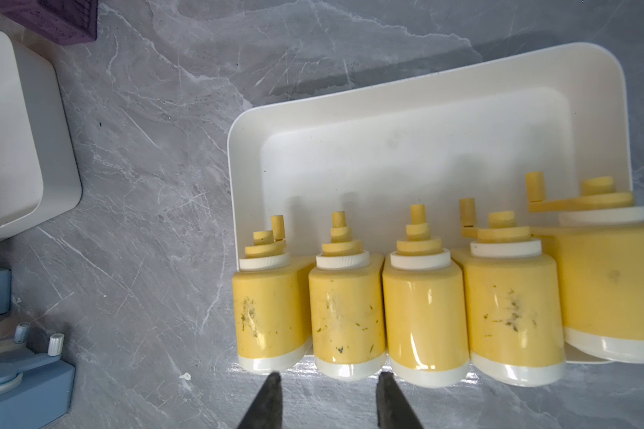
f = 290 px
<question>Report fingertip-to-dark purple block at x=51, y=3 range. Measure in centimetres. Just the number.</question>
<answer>42.0</answer>
